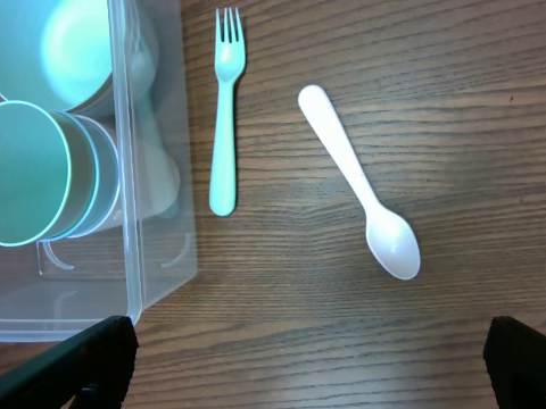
The spot at pixel <238, 193> — depth? No need to be exact. Tell me briefly. -> Approximately 303 mm.
Which one is deeper in the image, the spot at pixel <32, 208> or the spot at pixel <179, 46>? Tell me briefly. -> Probably the spot at pixel <179, 46>.
is the spot at pixel <196, 173> more distant from the lens than the spot at pixel <328, 117> -> yep
